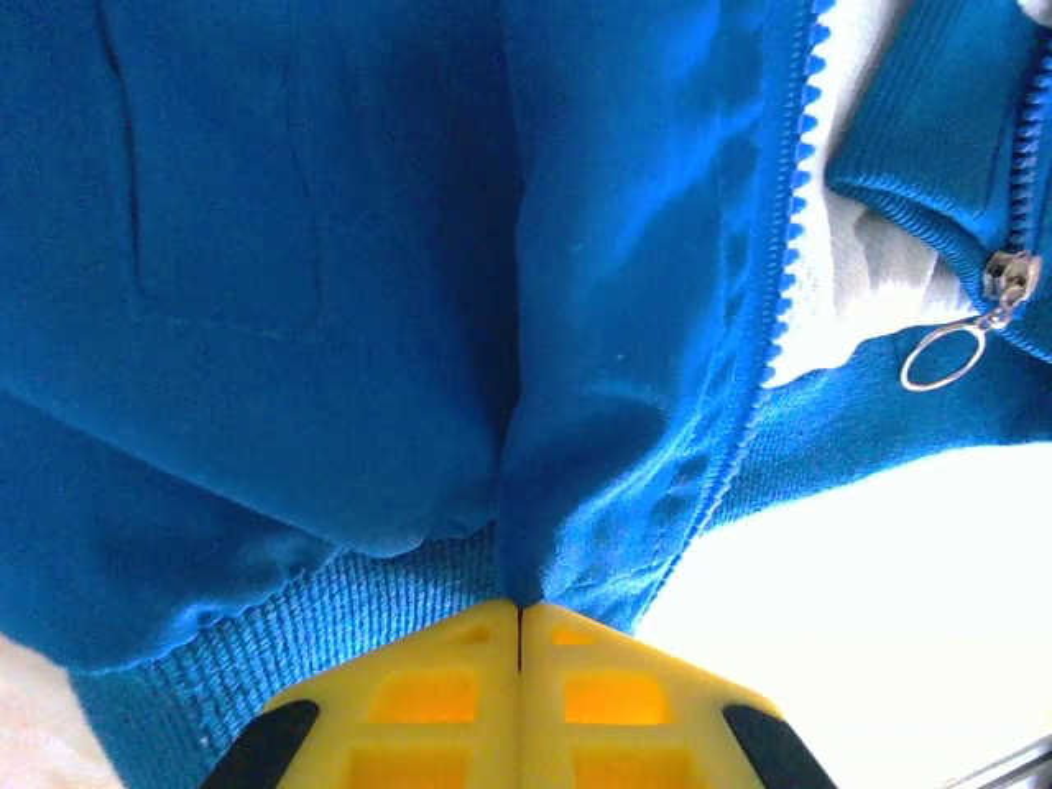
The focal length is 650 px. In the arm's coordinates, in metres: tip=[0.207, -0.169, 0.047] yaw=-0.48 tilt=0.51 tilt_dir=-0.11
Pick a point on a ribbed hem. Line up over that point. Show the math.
Ribbed hem: pixel (166, 715)
Going straight down, the gripper lands at: (454, 556)
Gap right in the image ≈ -0.049 m
Gap up in the image ≈ -0.021 m
Image right, in the arm's axes = (cos(yaw), sin(yaw)) = (cos(-0.48), sin(-0.48)) = (0.887, -0.462)
Image up, in the arm's axes = (-sin(yaw), cos(yaw)) = (0.462, 0.887)
Move = gap right · image right + gap up · image up = -0.049 · (0.887, -0.462) + (-0.021) · (0.462, 0.887) = (-0.053, 0.004) m
New position = tip + move = (0.207, -0.169) + (-0.053, 0.004) = (0.154, -0.165) m
Distance to move = √((-0.053)² + 0.004²) = 0.053 m
Lined up to begin with (within 0.02 m)? 0.053 ≥ 0.02, so no
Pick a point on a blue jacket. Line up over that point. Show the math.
Blue jacket: pixel (392, 304)
Going straight down, the gripper lands at: (454, 556)
Gap right in the image ≈ -0.010 m
Gap up in the image ≈ 0.045 m
Image right, in the arm's axes = (cos(yaw), sin(yaw)) = (cos(-0.48), sin(-0.48)) = (0.887, -0.462)
Image up, in the arm's axes = (-sin(yaw), cos(yaw)) = (0.462, 0.887)
Move = gap right · image right + gap up · image up = -0.010 · (0.887, -0.462) + 0.045 · (0.462, 0.887) = (0.012, 0.045) m
New position = tip + move = (0.207, -0.169) + (0.012, 0.045) = (0.219, -0.124) m
Distance to move = √(0.012² + 0.045²) = 0.047 m
Lined up to begin with (within 0.02 m)? 0.047 ≥ 0.02, so no
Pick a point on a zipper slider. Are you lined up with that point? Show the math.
Zipper slider: pixel (1010, 275)
Going straight down, the gripper lands at: (454, 556)
Gap right in the image ≈ 0.130 m
Gap up in the image ≈ 0.046 m
Image right, in the arm's axes = (cos(yaw), sin(yaw)) = (cos(-0.48), sin(-0.48)) = (0.887, -0.462)
Image up, in the arm's axes = (-sin(yaw), cos(yaw)) = (0.462, 0.887)
Move = gap right · image right + gap up · image up = 0.130 · (0.887, -0.462) + 0.046 · (0.462, 0.887) = (0.137, -0.019) m
New position = tip + move = (0.207, -0.169) + (0.137, -0.019) = (0.344, -0.188) m
Distance to move = √(0.137² + (-0.019)²) = 0.138 m
Lined up (within 0.02 m)? 0.138 ≥ 0.02, so no
